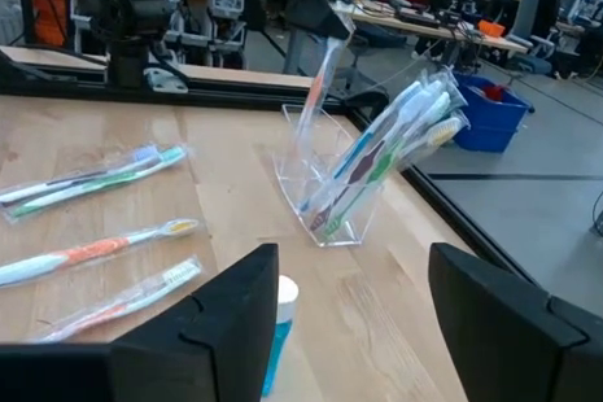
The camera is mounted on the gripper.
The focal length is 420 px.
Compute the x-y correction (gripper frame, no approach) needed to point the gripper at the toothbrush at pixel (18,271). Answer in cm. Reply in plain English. The alignment correction needed for the toothbrush at pixel (18,271) in the gripper frame is 23.6 cm left and 11.6 cm down.
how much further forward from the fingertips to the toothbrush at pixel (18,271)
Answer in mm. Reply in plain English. In the pointing direction, the distance still to close between the jaws and the toothbrush at pixel (18,271) is 178 mm.
